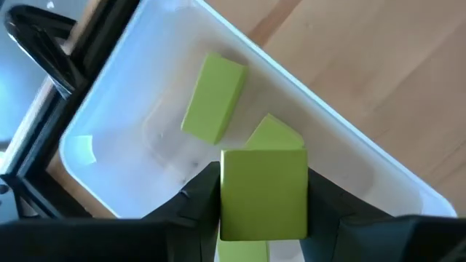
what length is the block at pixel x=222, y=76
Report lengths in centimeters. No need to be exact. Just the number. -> 6
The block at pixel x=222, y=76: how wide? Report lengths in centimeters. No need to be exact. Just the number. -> 3
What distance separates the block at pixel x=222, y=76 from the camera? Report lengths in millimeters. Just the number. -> 167
